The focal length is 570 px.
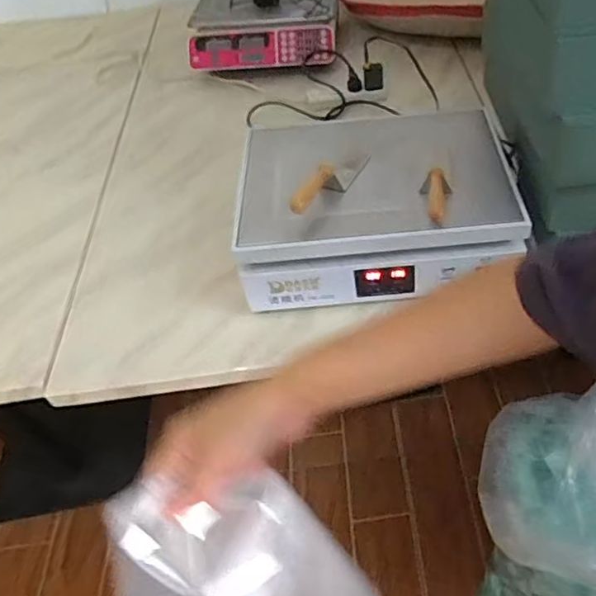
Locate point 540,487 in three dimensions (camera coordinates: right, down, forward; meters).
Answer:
(0.464, 0.360, 1.010)

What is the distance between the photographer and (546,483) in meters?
1.01

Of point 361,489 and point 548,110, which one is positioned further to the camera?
point 361,489

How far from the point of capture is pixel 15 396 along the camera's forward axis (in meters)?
0.90

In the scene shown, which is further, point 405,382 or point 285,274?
point 285,274

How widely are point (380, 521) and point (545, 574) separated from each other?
499 millimetres

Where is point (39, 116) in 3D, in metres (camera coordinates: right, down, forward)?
(-0.577, -0.417, 1.455)

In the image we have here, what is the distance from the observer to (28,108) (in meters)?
1.49

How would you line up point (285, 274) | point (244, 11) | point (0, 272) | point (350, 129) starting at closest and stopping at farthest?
point (285, 274) < point (350, 129) < point (0, 272) < point (244, 11)

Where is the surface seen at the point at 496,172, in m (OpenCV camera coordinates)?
(0.313, -0.195, 0.852)

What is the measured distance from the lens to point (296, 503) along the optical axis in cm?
38.2

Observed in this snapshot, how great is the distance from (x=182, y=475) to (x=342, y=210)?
522mm

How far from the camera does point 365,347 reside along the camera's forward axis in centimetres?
40.7

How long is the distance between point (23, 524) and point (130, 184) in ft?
3.17

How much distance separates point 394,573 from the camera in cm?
129.4

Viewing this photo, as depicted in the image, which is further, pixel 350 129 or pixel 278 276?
pixel 350 129

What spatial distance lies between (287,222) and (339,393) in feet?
1.54

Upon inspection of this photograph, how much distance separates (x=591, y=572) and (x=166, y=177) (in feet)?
3.34

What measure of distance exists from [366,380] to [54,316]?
0.73 meters

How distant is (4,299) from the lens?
3.547 ft

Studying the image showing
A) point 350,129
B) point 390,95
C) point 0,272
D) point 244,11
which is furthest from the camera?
point 244,11

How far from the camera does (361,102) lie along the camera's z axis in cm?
130.7

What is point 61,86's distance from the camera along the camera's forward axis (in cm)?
154.7
